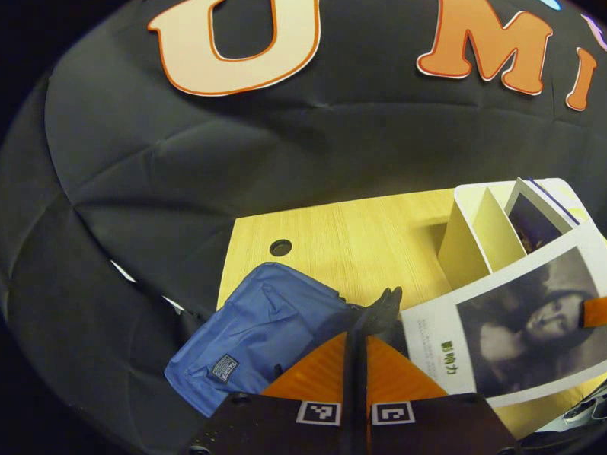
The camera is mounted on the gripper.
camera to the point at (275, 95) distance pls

Depth: 392 mm.

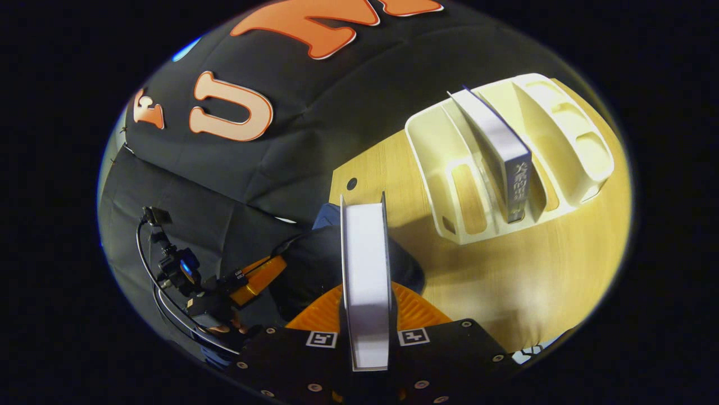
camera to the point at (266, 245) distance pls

Depth: 806 mm.

